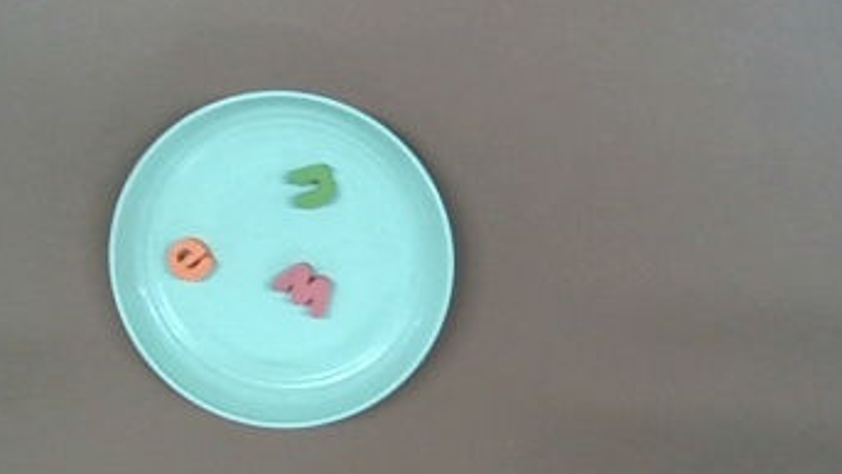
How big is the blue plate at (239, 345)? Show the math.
True span ~ 19.9 cm
Edges: (109, 259), (452, 259)
Span in the image = 452 - 109 = 343 px
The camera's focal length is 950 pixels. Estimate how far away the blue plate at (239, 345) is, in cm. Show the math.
Distance = focal length * true span / span in the image = 950 * 19.9 / 343 = 55.1 cm
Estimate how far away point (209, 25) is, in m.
0.55
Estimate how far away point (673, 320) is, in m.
0.58
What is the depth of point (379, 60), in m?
0.55
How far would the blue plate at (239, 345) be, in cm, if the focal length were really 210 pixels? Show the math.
Distance = focal length * true span / span in the image = 210 * 19.9 / 343 = 12.2 cm
